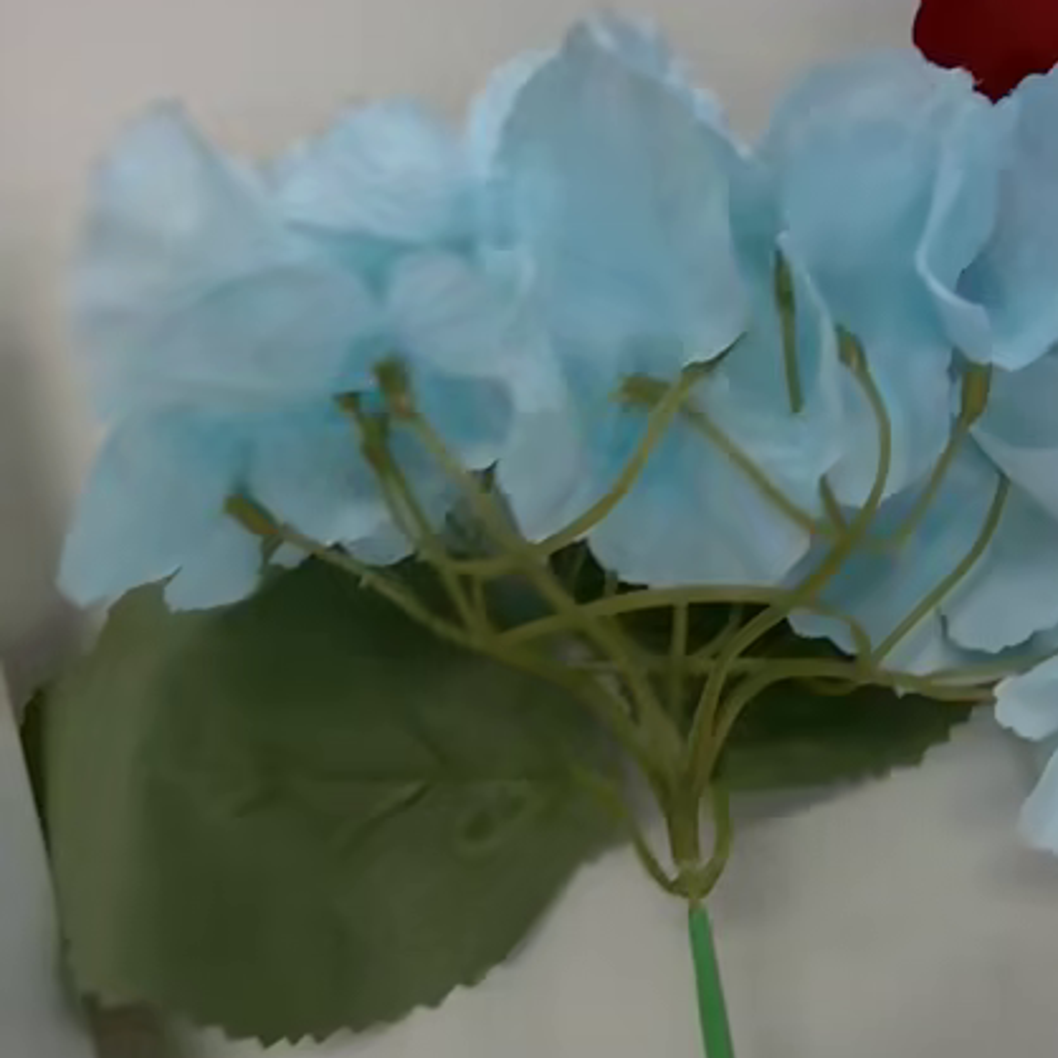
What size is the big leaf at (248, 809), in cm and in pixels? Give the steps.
Real size ≈ 9.3 cm
Edge pixels: (50, 840), (598, 756)
Size in the image = √((598 - 50)² + (840 - 756)²) = 554 px
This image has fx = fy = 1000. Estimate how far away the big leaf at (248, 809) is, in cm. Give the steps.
Depth = focal length × real size / size in the image = 1000 × 9.3 / 554 = 16.8 cm
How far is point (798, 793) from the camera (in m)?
0.182
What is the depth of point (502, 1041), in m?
0.175
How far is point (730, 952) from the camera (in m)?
0.178
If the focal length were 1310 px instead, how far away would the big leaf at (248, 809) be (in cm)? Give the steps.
Depth = focal length × real size / size in the image = 1310 × 9.3 / 554 = 22.0 cm
